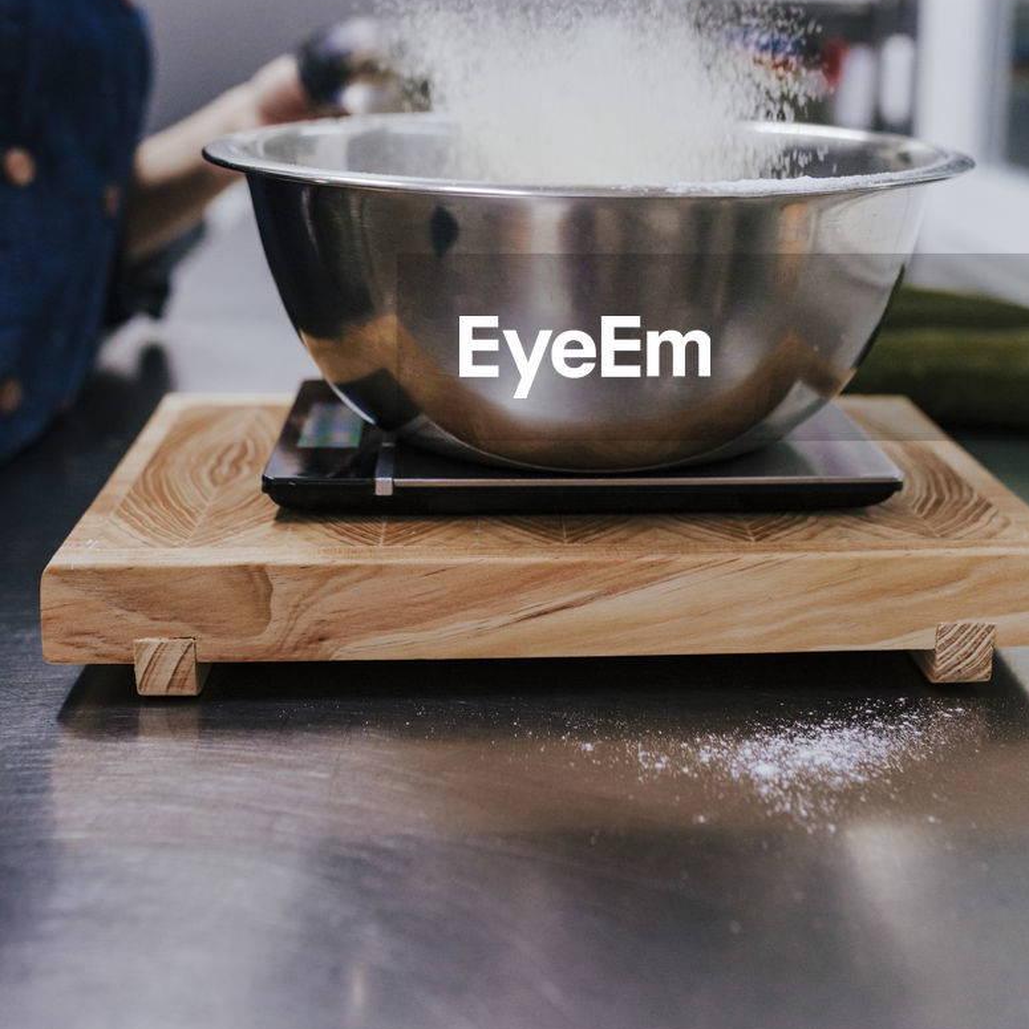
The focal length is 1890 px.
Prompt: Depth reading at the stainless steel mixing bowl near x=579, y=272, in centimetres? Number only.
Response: 66.1

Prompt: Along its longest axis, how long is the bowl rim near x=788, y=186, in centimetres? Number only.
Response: 27.6

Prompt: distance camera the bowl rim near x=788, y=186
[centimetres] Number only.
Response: 65.1

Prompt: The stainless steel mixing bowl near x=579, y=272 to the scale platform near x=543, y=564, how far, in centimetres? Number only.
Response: 10.6

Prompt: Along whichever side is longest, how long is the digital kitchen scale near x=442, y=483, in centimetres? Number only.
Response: 24.1

